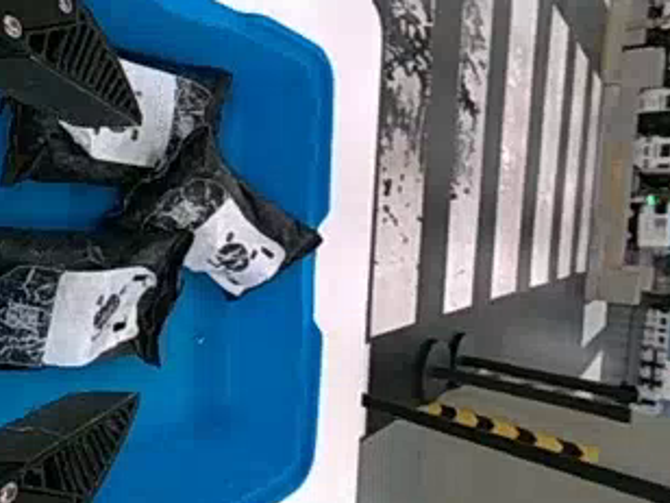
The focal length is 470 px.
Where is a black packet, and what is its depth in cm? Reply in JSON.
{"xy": [68, 292], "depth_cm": 24.4}
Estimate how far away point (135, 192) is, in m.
0.286
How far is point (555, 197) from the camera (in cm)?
423.5
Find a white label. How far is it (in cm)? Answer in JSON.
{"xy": [236, 255], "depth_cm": 31.1}
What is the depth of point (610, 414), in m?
1.958
